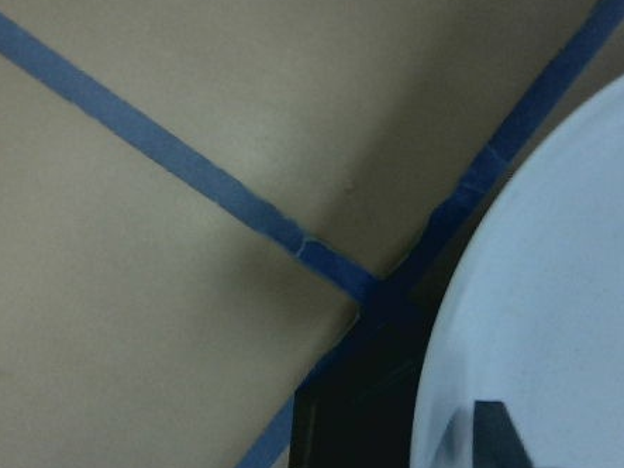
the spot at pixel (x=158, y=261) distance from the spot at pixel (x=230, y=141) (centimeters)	4
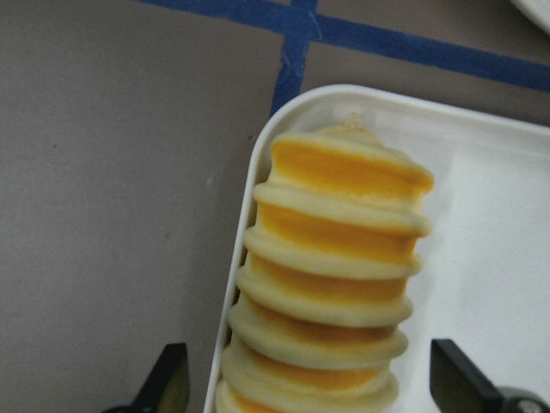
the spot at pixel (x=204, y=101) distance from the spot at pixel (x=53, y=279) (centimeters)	10
